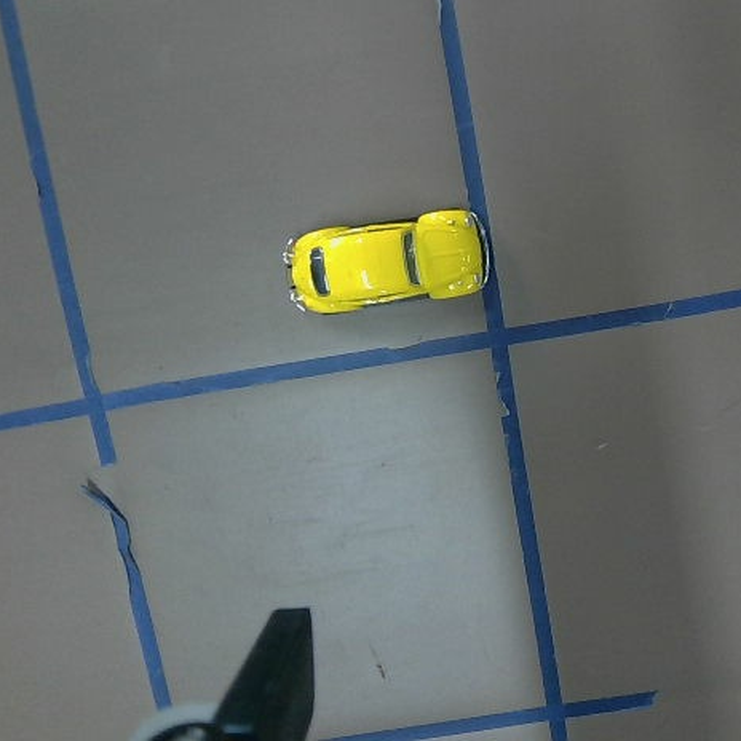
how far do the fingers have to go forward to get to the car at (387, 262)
0.240 m
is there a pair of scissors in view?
No, no scissors in view.
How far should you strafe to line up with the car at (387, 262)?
left: 0.061 m
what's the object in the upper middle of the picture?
It's a yellow toy car with a rounded, Beetle-like shape.
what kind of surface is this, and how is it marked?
It's a flat grey surface marked with a grid of blue tape lines.
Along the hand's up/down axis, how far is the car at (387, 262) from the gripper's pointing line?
up: 0.082 m
